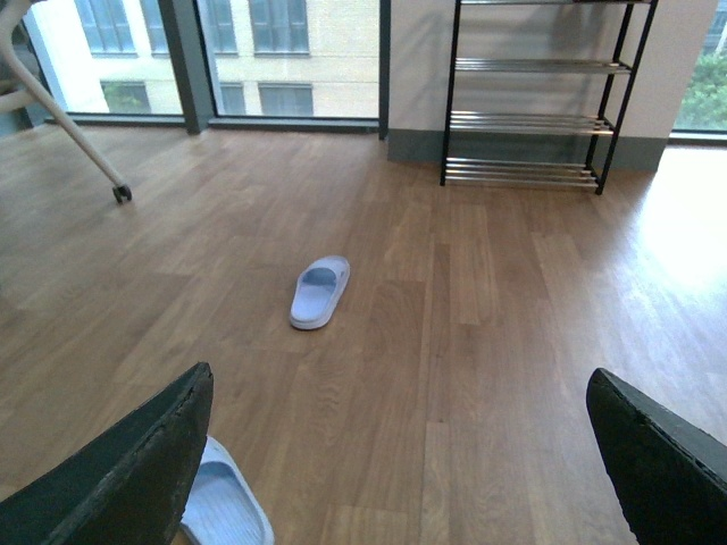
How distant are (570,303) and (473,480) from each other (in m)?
0.512

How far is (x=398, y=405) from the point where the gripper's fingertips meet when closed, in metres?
0.673

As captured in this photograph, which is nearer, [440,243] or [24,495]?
[24,495]

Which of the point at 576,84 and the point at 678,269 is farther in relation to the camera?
the point at 576,84

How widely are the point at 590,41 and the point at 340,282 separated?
47.72 inches

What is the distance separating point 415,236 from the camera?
123.6 cm

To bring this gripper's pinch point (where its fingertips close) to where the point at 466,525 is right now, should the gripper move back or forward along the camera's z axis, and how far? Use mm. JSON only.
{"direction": "forward", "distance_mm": 478}

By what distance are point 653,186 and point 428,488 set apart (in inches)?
57.27

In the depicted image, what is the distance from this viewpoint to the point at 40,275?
3.519ft

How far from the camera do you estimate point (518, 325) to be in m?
0.914

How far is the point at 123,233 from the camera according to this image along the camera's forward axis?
125.4 centimetres

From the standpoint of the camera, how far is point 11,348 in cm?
86.3

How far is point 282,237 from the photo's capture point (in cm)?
122.9

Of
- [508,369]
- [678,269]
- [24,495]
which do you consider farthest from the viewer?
[678,269]

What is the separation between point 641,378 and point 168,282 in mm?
989

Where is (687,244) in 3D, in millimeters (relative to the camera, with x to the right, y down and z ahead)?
(879, -90, 1216)

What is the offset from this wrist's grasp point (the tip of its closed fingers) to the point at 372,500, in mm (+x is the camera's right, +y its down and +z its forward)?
(3, 280, 511)

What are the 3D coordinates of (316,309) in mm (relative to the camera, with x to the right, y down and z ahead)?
(-97, 65, 930)

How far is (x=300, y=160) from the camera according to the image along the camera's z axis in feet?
5.783

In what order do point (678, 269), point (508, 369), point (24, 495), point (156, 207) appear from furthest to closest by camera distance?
point (156, 207) > point (678, 269) > point (508, 369) > point (24, 495)

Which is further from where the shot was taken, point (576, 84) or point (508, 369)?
point (576, 84)

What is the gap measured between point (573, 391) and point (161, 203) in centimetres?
125.8

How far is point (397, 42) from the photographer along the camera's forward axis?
153.6 cm

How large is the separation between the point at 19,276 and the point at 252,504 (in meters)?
0.890

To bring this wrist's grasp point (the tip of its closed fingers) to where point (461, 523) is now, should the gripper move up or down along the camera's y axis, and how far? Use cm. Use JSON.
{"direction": "down", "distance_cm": 29.6}

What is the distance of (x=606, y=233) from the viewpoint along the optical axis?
1270 millimetres

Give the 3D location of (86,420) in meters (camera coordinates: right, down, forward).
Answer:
(-0.445, 0.230, 0.720)
